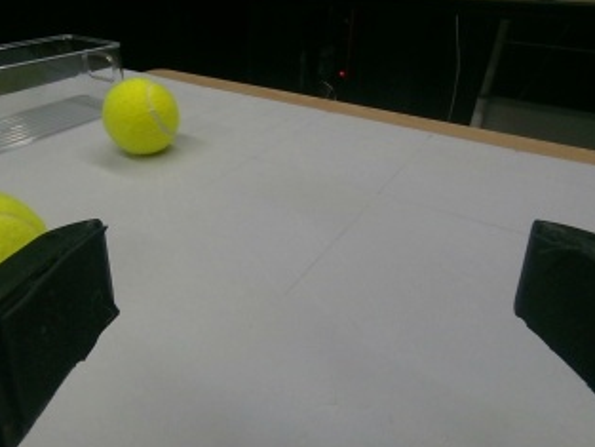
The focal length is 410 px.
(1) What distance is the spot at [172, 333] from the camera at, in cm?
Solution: Roughly 20.0 cm
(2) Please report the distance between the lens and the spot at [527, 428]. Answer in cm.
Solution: Roughly 16.8 cm
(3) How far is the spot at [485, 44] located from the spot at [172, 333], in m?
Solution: Roughly 1.448 m
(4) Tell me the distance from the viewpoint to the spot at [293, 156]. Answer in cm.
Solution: Roughly 37.8 cm
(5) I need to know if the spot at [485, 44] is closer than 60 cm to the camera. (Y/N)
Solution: N
